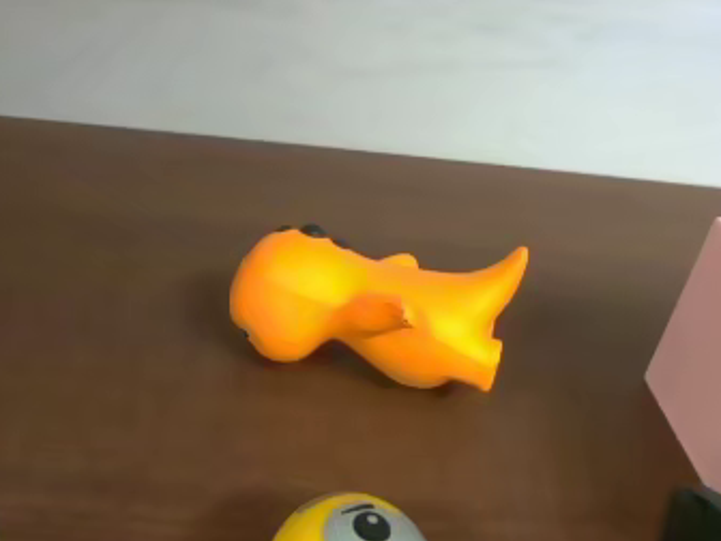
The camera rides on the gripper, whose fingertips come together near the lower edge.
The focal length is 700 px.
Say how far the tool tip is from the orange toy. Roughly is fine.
229 mm.
